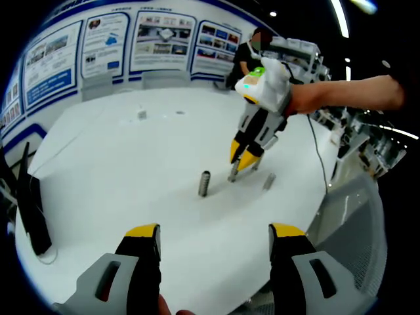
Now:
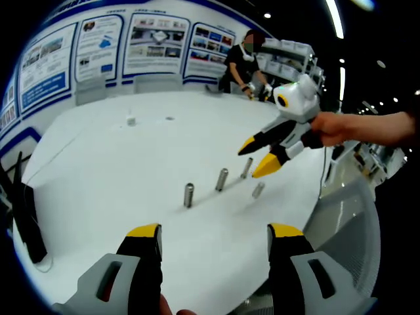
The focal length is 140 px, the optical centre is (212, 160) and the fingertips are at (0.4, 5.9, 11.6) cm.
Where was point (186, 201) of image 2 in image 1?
[201, 189]
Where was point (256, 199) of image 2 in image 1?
[267, 190]
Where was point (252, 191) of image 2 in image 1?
[264, 182]
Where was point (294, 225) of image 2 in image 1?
[297, 223]
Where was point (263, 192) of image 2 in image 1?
[274, 184]
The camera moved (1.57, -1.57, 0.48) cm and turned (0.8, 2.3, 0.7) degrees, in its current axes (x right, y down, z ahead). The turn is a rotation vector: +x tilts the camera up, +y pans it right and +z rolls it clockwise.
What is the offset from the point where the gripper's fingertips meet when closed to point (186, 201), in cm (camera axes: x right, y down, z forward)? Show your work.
Same point in image 1: (201, 189)
Lens distortion: small
Corrected for the turn = (201, 189) rotated by (-0.8, -2.3, -0.7) degrees = (196, 191)
Parallax in x = 196 - 186 = 10 px
Pixels from centre = 196 - 212 = -16 px
Depth = (focal length · move right - pixels from centre · move ahead) / parallax = (140 · 1.57 - (-16) · 0.48) / 10 = (219.8 - (-7.68)) / 10 = 227.48 / 10 = 22.7 cm
Right of the camera ≈ -4.3 cm
Down from the camera ≈ 6.9 cm
Offset = (right, down, depth) - fingertips = (-4.3, 6.9, 22.7) - (0.4, 5.9, 11.6) = (-4.7, 1.0, 11.1) cm
If I closed now, would that point be between the fingertips? no
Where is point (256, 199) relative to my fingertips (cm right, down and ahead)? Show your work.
Same point in image 1: (267, 190)
Lens distortion: small
Corrected for the turn = (267, 190) rotated by (-0.8, -2.3, -0.7) degrees = (261, 191)
Parallax in y = 191 - 199 = -8 px, too small to triangulate
Estimated depth ≈ 29.7 cm
Right of the camera ≈ 10.2 cm
Down from the camera ≈ 8.7 cm
Offset = (right, down, depth) - fingertips = (10.2, 8.7, 29.7) - (0.4, 5.9, 11.6) = (9.8, 2.8, 18.1) cm
If I closed now, would that point be between the fingertips? no
